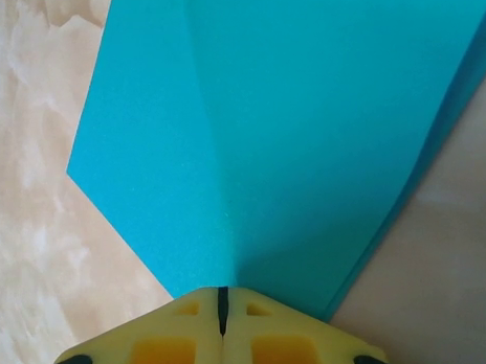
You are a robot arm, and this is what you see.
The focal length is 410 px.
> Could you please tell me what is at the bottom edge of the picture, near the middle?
The yellow gripper fingers.
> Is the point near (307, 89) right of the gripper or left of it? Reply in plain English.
Right, judging by the image.
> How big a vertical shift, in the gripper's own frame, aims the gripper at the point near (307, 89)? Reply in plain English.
4.9 cm up.
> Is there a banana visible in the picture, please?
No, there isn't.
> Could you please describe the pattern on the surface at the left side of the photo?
It has a mottled, marble-like pattern of beige with paler patches.
